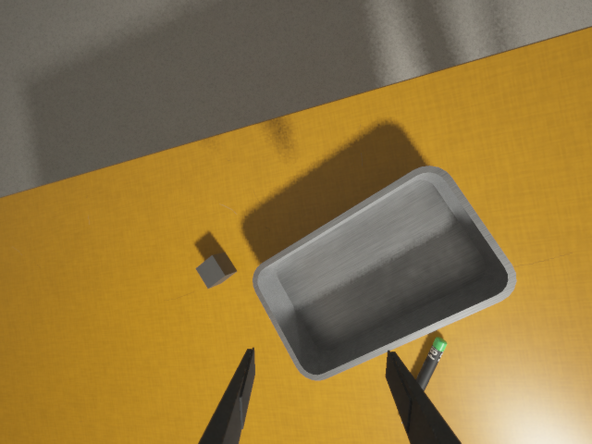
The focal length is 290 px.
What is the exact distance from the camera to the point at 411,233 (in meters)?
0.29

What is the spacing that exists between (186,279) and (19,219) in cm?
32.9

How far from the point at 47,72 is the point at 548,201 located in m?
2.42

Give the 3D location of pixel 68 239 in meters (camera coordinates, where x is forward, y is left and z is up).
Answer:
(0.437, 0.343, -0.026)

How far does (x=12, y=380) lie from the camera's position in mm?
483

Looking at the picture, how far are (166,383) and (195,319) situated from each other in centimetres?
10.2

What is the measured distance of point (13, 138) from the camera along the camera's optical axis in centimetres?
183.8

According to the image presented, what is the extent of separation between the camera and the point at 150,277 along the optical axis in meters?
0.39

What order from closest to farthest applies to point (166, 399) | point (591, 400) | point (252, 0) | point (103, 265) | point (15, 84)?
point (591, 400) < point (166, 399) < point (103, 265) < point (252, 0) < point (15, 84)

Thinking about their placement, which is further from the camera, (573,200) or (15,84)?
(15,84)

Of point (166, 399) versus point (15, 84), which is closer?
point (166, 399)

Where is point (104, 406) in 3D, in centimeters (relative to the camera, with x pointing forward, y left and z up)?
(42.2, 27.8, -26.9)

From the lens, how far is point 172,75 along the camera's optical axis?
1.47 m

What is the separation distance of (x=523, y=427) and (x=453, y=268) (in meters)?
0.16

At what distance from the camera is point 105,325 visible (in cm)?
41.8

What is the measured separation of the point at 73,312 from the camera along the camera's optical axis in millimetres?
437

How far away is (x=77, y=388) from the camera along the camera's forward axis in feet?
1.44
